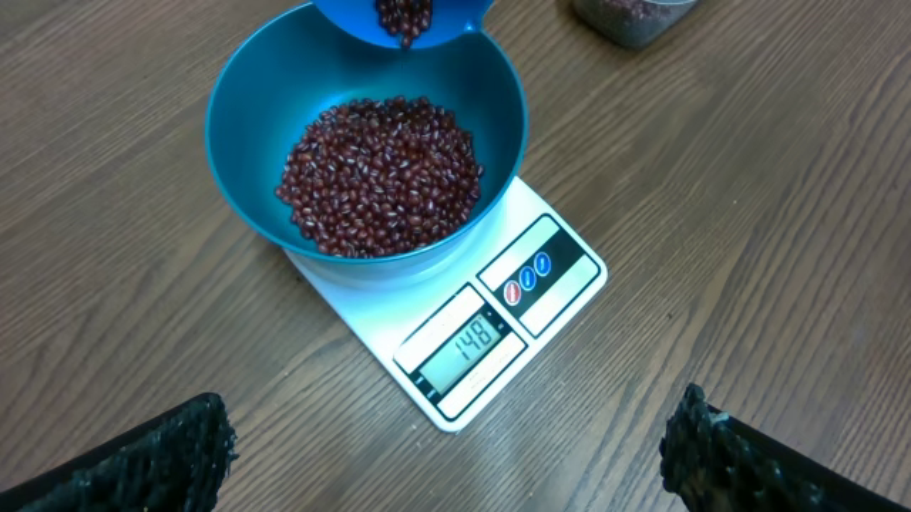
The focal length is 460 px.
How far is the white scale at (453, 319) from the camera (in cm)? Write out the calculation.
Physical span ≈ 15.2 cm
Edges: (367, 348), (532, 190)
Span in the image = √((532 - 367)² + (348 - 190)²) = 228 px
Distance from the camera = focal length · physical span / span in the image = 460 · 15.2 / 228 = 30.7 cm
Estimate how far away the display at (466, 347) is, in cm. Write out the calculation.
Physical span ≈ 5.2 cm
Edges: (430, 382), (491, 324)
Span in the image = √((491 - 430)² + (382 - 324)²) = 84 px
Distance from the camera = focal length · physical span / span in the image = 460 · 5.2 / 84 = 28.5 cm
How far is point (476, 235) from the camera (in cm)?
30.5
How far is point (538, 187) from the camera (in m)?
0.347
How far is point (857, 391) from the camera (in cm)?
30.5
